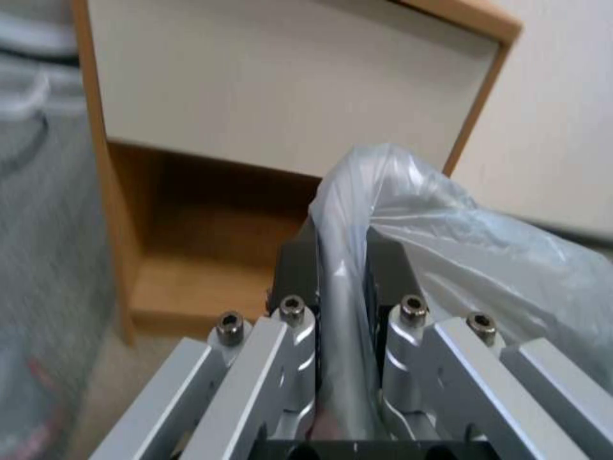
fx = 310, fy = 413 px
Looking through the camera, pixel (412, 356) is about 88 millimeters away.
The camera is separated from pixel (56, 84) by 799 millimeters.
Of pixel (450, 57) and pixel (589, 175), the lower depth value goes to pixel (450, 57).
